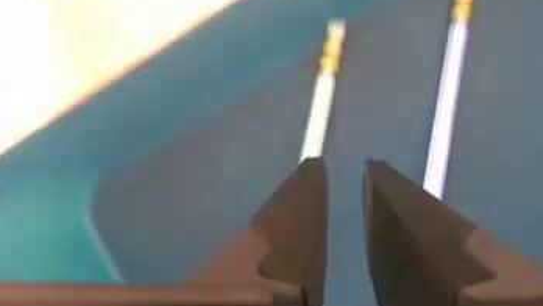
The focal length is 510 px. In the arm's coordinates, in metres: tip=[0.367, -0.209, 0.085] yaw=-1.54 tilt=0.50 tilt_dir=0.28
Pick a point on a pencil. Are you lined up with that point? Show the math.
Pencil: pixel (317, 127)
Spot straight below the gripper: (357, 183)
Error right in the image ≈ -0.015 m
Error up in the image ≈ 0.022 m
Image right, in the arm's axes = (cos(yaw), sin(yaw)) = (cos(-1.54), sin(-1.54)) = (0.031, -1.000)
Image up, in the arm's axes = (-sin(yaw), cos(yaw)) = (1.000, 0.031)
Move = error right * image right + error up * image up = -0.015 * (0.031, -1.000) + 0.022 * (1.000, 0.031) = (0.022, 0.016) m
Target = tip + move = (0.367, -0.209) + (0.022, 0.016) = (0.389, -0.193) m
Length of the move = sqrt(0.022^2 + 0.016^2) = 0.027 m
Lined up (within 0.02 m)? 0.027 >= 0.02, so no
